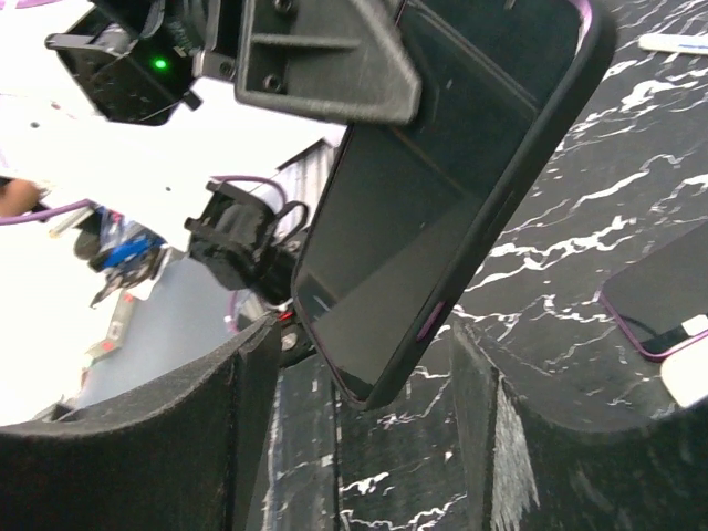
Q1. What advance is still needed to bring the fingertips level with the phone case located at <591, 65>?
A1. Approximately 2.4 cm.

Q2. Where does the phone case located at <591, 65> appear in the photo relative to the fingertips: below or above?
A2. In the photo, the phone case located at <591, 65> is above the fingertips.

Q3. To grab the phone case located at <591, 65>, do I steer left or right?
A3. Right, as far as I can tell.

